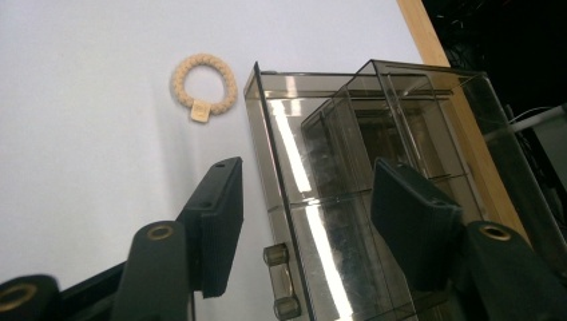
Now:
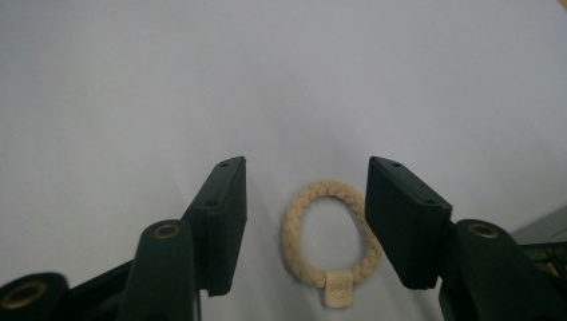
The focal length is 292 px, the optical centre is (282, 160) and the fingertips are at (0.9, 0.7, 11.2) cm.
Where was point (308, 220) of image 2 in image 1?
[189, 77]
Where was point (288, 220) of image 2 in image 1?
[175, 70]
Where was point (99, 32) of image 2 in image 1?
out of view
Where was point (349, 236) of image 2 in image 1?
[217, 89]
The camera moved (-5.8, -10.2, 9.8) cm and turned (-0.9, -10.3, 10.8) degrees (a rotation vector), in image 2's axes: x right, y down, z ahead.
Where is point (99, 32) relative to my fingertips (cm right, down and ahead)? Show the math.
In image 1: out of view, so can't triangulate
Depth by eye ≈ 17.7 cm
Right of the camera = (x - centre x) · depth / focal length = (99 - 282) · 17.7 / 292 = -11.1 cm
Down from the camera = (y - centre y) · depth / focal length = (32 - 160) · 17.7 / 292 = -7.8 cm
From the fingertips = (right, down, depth) - fingertips = (-11.1, -7.8, 17.7) - (0.9, 0.7, 11.2) = (-12.0, -8.5, 6.5) cm
Between the fingers? no
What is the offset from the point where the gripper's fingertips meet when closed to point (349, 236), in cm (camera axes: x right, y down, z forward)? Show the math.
In image 1: (217, 89)
Lens distortion: small
Corrected for the turn = (217, 89) rotated by (0.9, 10.3, -10.8) degrees = (258, 94)
Disparity in y = 94 - 236 = -142 px
Pixels from centre = 94 - 160 = -66 px
Depth = (focal length · move down - pixels from centre · move ahead) / disparity = (292 · (-10.2) - (-66) · 9.8) / (-142) = (-2978.4 - (-646.8)) / (-142) = -2331.6 / (-142) = 16.4 cm
Right of the camera = (x - centre x) · depth / focal length = (349 - 282) · 16.4 / 292 = 3.8 cm
Down from the camera = (y - centre y) · depth / focal length = (236 - 160) · 16.4 / 292 = 4.3 cm
From the fingertips = (right, down, depth) - fingertips = (3.8, 4.3, 16.4) - (0.9, 0.7, 11.2) = (2.9, 3.6, 5.2) cm
Between the fingers? no
